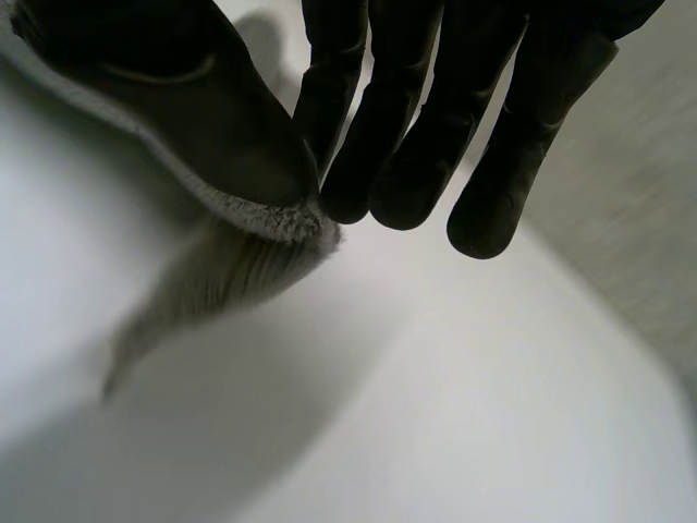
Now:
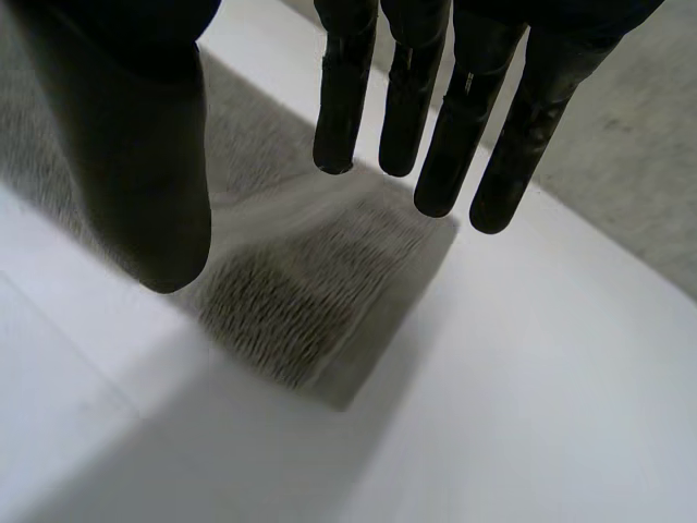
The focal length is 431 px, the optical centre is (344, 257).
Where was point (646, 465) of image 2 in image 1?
[619, 488]
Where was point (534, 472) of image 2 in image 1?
[543, 474]
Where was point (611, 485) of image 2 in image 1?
[594, 496]
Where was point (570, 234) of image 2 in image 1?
[575, 296]
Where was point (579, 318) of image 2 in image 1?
[579, 368]
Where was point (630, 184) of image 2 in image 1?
[630, 261]
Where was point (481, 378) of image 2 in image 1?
[510, 401]
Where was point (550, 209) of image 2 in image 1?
[561, 272]
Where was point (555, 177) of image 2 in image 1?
[568, 244]
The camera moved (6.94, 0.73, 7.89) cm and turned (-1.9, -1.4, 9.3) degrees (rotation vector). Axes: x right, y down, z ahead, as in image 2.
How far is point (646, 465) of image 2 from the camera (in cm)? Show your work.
Match in image 1: (619, 488)
Lens distortion: small
Corrected for the turn = (619, 488) rotated by (1.9, 1.4, -9.3) degrees = (663, 426)
Parallax in y = 426 − 465 = -39 px
Pixels from centre = 426 − 257 = 169 px
Depth = (focal length × move down − pixels from centre × move ahead) / parallax = (431 × 0.73 − 169 × 7.89) / (-39) = (314.63 − 1333.41) / (-39) = -1018.78 / (-39) = 26.1 cm
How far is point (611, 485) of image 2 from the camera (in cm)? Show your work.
Match in image 1: (594, 496)
Lens distortion: small
Corrected for the turn = (594, 496) rotated by (1.9, 1.4, -9.3) degrees = (638, 437)
Parallax in y = 437 − 485 = -48 px
Pixels from centre = 437 − 257 = 180 px
Depth = (focal length × move down − pixels from centre × move ahead) / parallax = (431 × 0.73 − 180 × 7.89) / (-48) = (314.63 − 1420.2) / (-48) = -1105.57 / (-48) = 23.0 cm
